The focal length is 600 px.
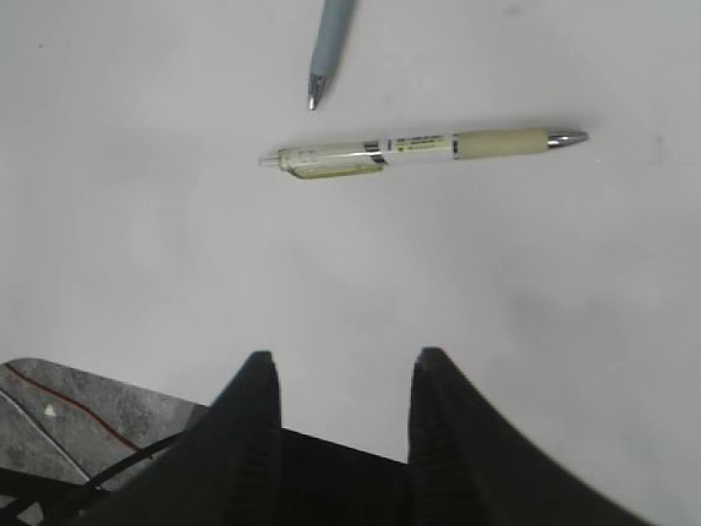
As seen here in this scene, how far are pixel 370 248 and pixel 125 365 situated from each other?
0.567 feet

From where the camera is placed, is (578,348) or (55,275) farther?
(55,275)

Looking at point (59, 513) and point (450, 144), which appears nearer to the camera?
point (450, 144)

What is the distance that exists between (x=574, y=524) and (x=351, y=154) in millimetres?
226

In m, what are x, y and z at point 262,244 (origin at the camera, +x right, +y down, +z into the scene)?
(-0.046, -0.010, 0.314)

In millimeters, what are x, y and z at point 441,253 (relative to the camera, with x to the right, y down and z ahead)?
(44, -5, 292)

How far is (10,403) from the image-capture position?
4.880 ft

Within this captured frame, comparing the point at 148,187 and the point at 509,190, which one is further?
the point at 148,187

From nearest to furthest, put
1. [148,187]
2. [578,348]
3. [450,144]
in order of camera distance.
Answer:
1. [450,144]
2. [578,348]
3. [148,187]

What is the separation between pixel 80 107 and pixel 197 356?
0.150m

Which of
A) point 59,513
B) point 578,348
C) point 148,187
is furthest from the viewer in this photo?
point 59,513

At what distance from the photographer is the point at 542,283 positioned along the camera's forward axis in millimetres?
284

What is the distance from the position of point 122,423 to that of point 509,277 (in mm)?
1327

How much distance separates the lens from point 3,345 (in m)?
0.385

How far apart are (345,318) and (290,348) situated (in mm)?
37

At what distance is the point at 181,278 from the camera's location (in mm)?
333

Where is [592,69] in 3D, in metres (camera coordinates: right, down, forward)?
(0.101, -0.081, 0.251)

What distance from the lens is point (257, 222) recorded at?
0.310 m

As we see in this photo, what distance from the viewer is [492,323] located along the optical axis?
11.67 inches

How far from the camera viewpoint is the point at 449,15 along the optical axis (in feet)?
0.843

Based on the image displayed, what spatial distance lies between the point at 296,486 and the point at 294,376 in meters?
0.289

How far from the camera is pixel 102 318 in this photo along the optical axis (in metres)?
0.357

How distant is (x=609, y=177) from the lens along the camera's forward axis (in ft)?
0.862
